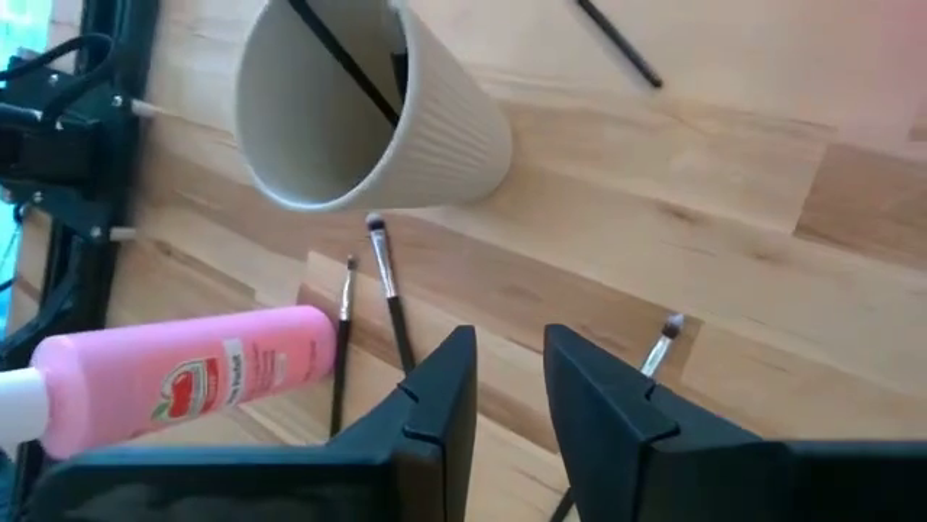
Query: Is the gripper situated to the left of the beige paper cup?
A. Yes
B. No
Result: B
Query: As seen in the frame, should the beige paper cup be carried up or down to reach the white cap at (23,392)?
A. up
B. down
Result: B
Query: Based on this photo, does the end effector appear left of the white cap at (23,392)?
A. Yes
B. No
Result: B
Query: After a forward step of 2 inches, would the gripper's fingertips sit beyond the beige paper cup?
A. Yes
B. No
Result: B
